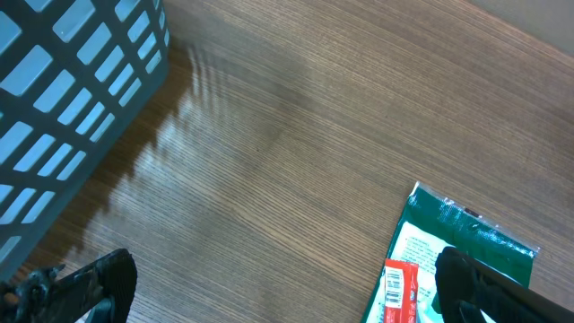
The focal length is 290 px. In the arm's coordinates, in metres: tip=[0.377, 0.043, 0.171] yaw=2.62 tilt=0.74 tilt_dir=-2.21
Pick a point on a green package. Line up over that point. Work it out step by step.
Green package: at (439, 224)
Spot straight below the gripper: (265, 252)
Gap right in the picture: about 0.174 m
Gap up in the picture: about 0.028 m
Picture right, in the arm's axes = (cos(yaw), sin(yaw)) = (cos(2.62), sin(2.62)) = (-0.867, 0.498)
Picture up, in the arm's axes = (-sin(yaw), cos(yaw)) = (-0.498, -0.867)
Move = gap right * picture right + gap up * picture up = 0.174 * (-0.867, 0.498) + 0.028 * (-0.498, -0.867) = (-0.165, 0.062) m
Goal = tip + move = (0.377, 0.043) + (-0.165, 0.062) = (0.212, 0.105) m
Length of the move = sqrt((-0.165)^2 + 0.062^2) = 0.176 m
Already lined up (within 0.02 m)? 0.176 >= 0.02, so no
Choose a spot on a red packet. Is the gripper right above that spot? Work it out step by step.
Red packet: at (401, 283)
Spot straight below the gripper: (265, 252)
Gap right in the picture: about 0.128 m
Gap up in the picture: about -0.028 m
Picture right, in the arm's axes = (cos(yaw), sin(yaw)) = (cos(2.62), sin(2.62)) = (-0.867, 0.498)
Picture up, in the arm's axes = (-sin(yaw), cos(yaw)) = (-0.498, -0.867)
Move = gap right * picture right + gap up * picture up = 0.128 * (-0.867, 0.498) + (-0.028) * (-0.498, -0.867) = (-0.097, 0.088) m
Goal = tip + move = (0.377, 0.043) + (-0.097, 0.088) = (0.280, 0.131) m
Length of the move = sqrt((-0.097)^2 + 0.088^2) = 0.131 m
Lined up (within 0.02 m)? 0.131 >= 0.02, so no
